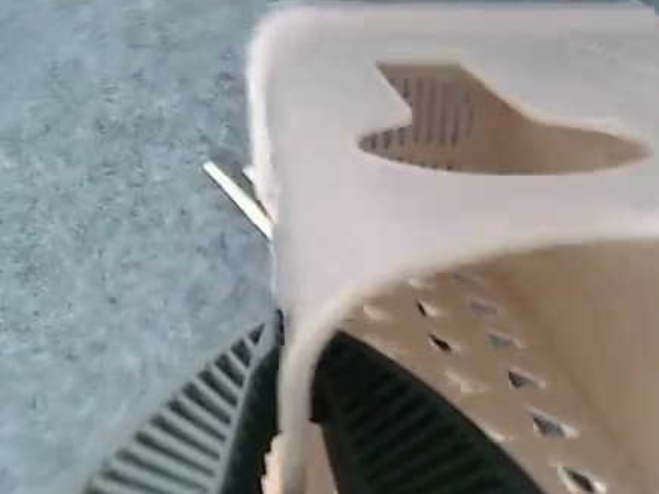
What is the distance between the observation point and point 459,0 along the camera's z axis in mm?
221

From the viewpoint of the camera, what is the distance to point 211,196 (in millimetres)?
230

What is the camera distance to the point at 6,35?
0.728 ft

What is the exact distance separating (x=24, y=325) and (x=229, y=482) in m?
0.171

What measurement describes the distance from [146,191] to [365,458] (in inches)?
6.21

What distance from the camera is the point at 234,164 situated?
0.747ft

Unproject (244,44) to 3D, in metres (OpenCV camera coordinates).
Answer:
(-0.027, -0.065, 0.223)

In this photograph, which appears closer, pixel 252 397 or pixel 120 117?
pixel 252 397

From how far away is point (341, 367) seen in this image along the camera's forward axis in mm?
115

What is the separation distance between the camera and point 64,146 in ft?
0.745

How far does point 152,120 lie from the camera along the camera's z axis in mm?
226

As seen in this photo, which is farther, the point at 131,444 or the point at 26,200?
the point at 26,200

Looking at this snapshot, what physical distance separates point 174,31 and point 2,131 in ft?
0.212

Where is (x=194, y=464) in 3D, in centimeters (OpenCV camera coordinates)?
(-1.8, 2.9, 9.3)

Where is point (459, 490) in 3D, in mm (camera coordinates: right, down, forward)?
(16, 31, 86)

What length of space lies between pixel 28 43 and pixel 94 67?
0.022 meters

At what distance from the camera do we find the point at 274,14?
220 millimetres

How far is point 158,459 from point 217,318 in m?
0.143

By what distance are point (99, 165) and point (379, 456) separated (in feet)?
0.548

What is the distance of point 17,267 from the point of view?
0.766 ft
